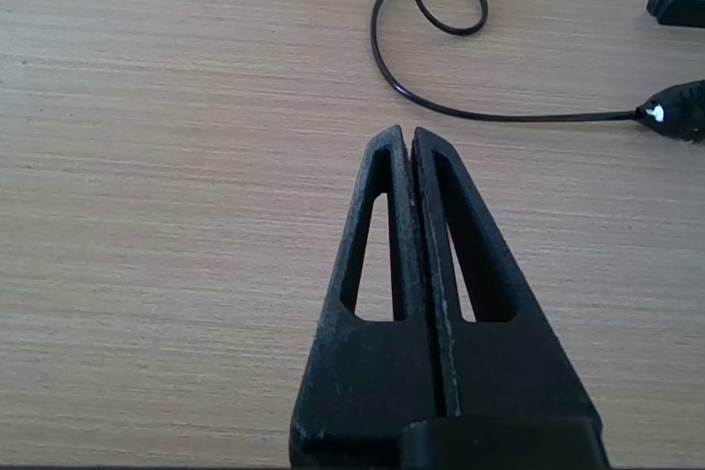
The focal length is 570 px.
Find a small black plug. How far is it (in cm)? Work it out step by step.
Pixel: (686, 113)
Edges: (674, 86), (701, 139)
Span in the image = √((701 − 674)² + (139 − 86)²) = 59 px
Actual span ≈ 3.1 cm
Depth = focal length × actual span ÷ span in the image = 570 × 3.1 ÷ 59 = 29.9 cm
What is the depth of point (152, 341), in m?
0.228
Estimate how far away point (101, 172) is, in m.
0.273
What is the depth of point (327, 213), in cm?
26.5
